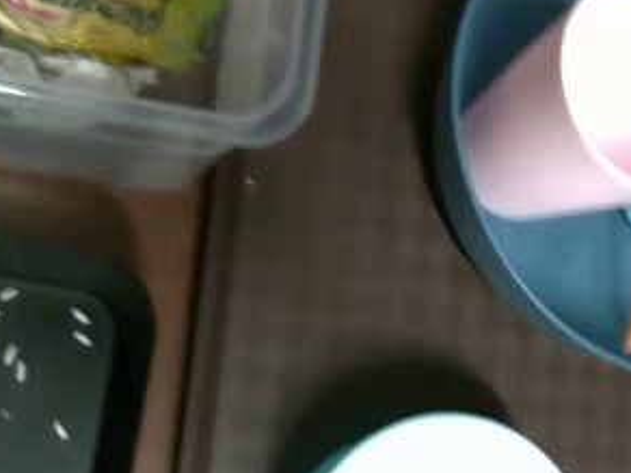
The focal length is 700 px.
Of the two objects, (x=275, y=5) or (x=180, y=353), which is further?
(x=180, y=353)

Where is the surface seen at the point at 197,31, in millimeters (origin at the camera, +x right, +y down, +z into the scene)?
(-36, -62, 214)

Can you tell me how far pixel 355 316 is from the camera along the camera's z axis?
11.66 inches

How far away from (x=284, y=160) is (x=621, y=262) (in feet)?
0.551

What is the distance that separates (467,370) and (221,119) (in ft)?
0.577

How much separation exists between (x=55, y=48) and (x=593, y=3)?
6.94 inches

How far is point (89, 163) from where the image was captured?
24.5 centimetres

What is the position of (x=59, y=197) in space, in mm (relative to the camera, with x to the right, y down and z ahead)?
(-99, -15, 263)

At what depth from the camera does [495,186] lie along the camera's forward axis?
0.295 metres

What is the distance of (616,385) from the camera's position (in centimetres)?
33.7

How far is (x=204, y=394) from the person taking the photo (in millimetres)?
266

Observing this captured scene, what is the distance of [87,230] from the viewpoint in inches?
10.43

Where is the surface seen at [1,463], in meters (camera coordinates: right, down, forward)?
(-0.113, 0.081, 0.234)

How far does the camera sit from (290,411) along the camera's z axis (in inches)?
10.94

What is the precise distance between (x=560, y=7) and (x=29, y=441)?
303 millimetres

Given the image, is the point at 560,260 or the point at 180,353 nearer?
the point at 180,353

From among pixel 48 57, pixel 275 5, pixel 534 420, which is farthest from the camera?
pixel 534 420

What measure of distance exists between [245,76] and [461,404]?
0.544 feet

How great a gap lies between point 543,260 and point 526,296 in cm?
6.4

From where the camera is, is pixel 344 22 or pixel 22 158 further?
pixel 344 22

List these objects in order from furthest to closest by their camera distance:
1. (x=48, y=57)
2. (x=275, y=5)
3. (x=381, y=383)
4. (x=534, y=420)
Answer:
1. (x=534, y=420)
2. (x=381, y=383)
3. (x=275, y=5)
4. (x=48, y=57)

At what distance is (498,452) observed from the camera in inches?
10.53

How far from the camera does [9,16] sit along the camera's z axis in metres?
0.198
